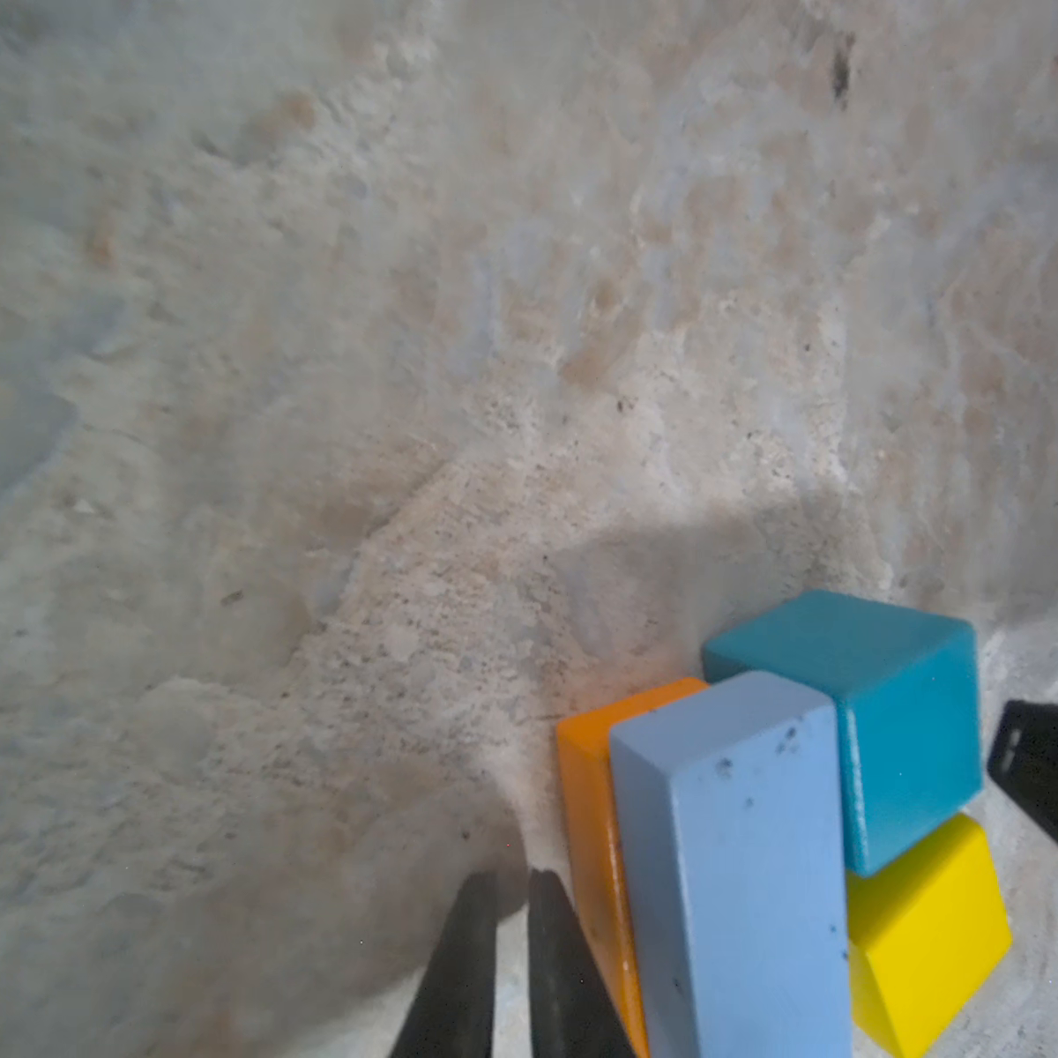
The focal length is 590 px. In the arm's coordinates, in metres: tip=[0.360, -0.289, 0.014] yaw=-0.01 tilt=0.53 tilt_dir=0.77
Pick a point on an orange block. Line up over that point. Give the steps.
Orange block: pixel (590, 825)
Going straight down, the gripper lands at: (496, 888)
Offset right in the picture ≈ 0.011 m
Offset up in the picture ≈ 0.014 m
Picture right, in the arm's axes = (cos(yaw), sin(yaw)) = (cos(-0.01), sin(-0.01)) = (1.000, -0.010)
Picture up, in the arm's axes = (-sin(yaw), cos(yaw)) = (0.010, 1.000)
Move = offset right × picture right + offset up × picture up = 0.011 × (1.000, -0.010) + 0.014 × (0.010, 1.000) = (0.011, 0.014) m
New position = tip + move = (0.360, -0.289) + (0.011, 0.014) = (0.371, -0.275) m
Distance to move = √(0.011² + 0.014²) = 0.018 m
Lined up already (within 0.02 m)? 0.018 < 0.02, so yes
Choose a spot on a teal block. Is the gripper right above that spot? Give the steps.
Teal block: pixel (888, 725)
Going straight down, the gripper lands at: (496, 888)
Offset right in the picture ≈ 0.049 m
Offset up in the picture ≈ 0.029 m
Picture right, in the arm's axes = (cos(yaw), sin(yaw)) = (cos(-0.01), sin(-0.01)) = (1.000, -0.010)
Picture up, in the arm's axes = (-sin(yaw), cos(yaw)) = (0.010, 1.000)
Move = offset right × picture right + offset up × picture up = 0.049 × (1.000, -0.010) + 0.029 × (0.010, 1.000) = (0.049, 0.029) m
New position = tip + move = (0.360, -0.289) + (0.049, 0.029) = (0.409, -0.260) m
Distance to move = √(0.049² + 0.029²) = 0.057 m
Lined up (within 0.02 m)? 0.057 ≥ 0.02, so no
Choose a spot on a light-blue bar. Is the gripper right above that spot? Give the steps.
Light-blue bar: pixel (741, 871)
Going straight down, the gripper lands at: (496, 888)
Offset right in the picture ≈ 0.023 m
Offset up in the picture ≈ 0.015 m
Picture right, in the arm's axes = (cos(yaw), sin(yaw)) = (cos(-0.01), sin(-0.01)) = (1.000, -0.010)
Picture up, in the arm's axes = (-sin(yaw), cos(yaw)) = (0.010, 1.000)
Move = offset right × picture right + offset up × picture up = 0.023 × (1.000, -0.010) + 0.015 × (0.010, 1.000) = (0.023, 0.015) m
New position = tip + move = (0.360, -0.289) + (0.023, 0.015) = (0.383, -0.274) m
Distance to move = √(0.023² + 0.015²) = 0.027 m
Lined up (within 0.02 m)? 0.027 ≥ 0.02, so no
